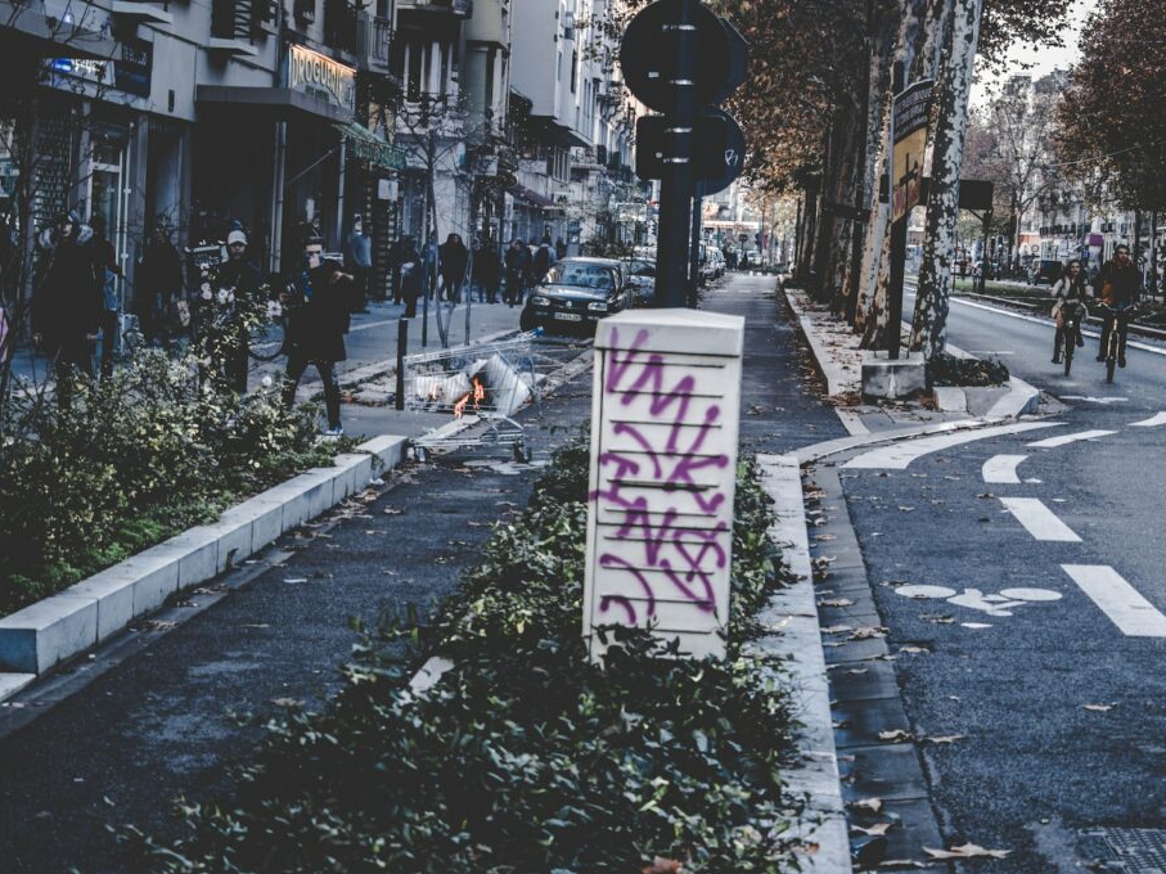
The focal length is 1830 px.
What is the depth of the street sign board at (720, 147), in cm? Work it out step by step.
Edge pixels: (715, 108), (715, 194)
Physical size ≈ 35.9 cm
Size in the image = 194 − 108 = 86 px
Distance from the camera = focal length × physical size ÷ size in the image = 1830 × 35.9 ÷ 86 = 763.9 cm
